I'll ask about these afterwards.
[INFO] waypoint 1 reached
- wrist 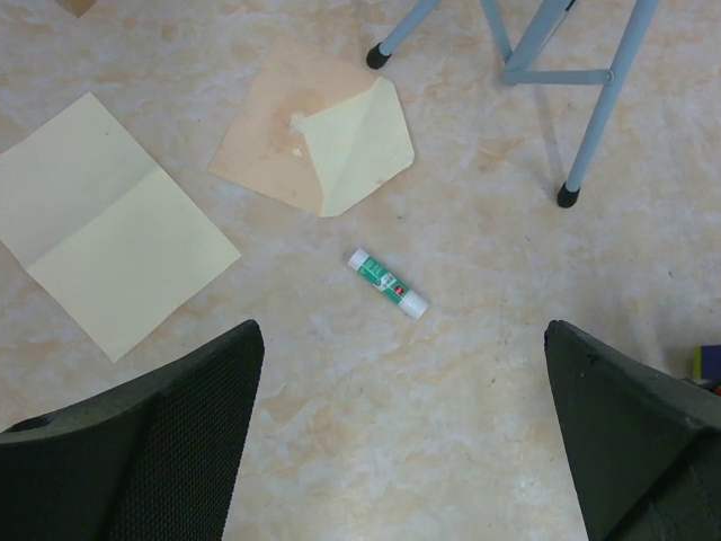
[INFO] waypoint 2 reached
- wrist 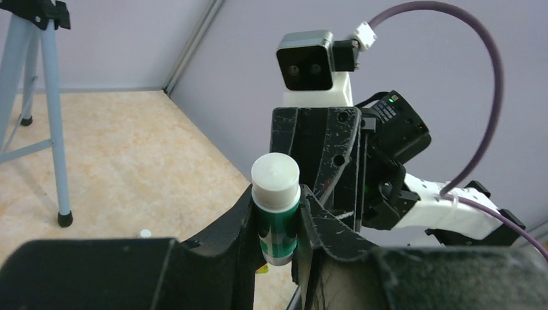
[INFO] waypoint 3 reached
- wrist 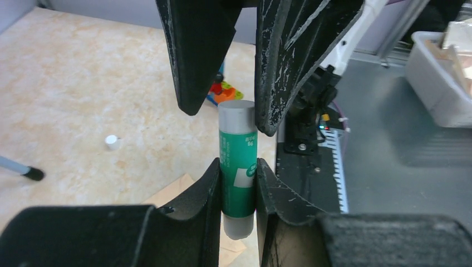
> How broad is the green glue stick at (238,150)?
0.7 inches
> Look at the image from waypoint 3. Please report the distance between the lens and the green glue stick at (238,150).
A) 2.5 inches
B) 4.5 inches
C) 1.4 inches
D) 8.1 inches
B
